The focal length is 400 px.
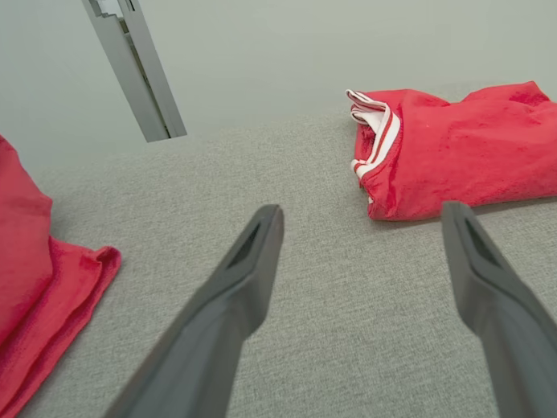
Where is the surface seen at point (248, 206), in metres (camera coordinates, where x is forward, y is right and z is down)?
(0.314, -0.022, -0.002)

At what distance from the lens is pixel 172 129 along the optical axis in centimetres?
78.4

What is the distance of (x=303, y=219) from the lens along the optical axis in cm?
29.1

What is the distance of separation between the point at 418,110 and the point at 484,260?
0.268 meters

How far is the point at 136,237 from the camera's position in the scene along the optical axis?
1.026ft

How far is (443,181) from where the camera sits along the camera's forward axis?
256 mm

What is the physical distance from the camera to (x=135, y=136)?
2.565 ft

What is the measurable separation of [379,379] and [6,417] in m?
0.180

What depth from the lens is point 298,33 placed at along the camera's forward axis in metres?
0.684

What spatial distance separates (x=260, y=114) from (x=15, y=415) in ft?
2.049

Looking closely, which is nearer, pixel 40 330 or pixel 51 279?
pixel 40 330

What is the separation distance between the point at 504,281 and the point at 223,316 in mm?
55

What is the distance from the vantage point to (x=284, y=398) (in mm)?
198

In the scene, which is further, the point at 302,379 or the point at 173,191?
the point at 173,191

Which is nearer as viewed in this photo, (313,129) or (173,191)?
(173,191)

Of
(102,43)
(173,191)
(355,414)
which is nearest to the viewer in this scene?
(355,414)

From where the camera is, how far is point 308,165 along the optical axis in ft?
1.148

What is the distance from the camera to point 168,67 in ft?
2.342

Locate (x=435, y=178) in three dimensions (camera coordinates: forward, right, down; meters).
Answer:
(0.257, 0.106, -0.021)

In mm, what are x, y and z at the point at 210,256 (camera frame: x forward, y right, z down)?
(278, -44, 31)

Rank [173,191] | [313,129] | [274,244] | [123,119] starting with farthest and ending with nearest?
1. [123,119]
2. [313,129]
3. [173,191]
4. [274,244]

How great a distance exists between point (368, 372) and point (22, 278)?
208 mm

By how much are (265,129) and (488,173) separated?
0.819 feet
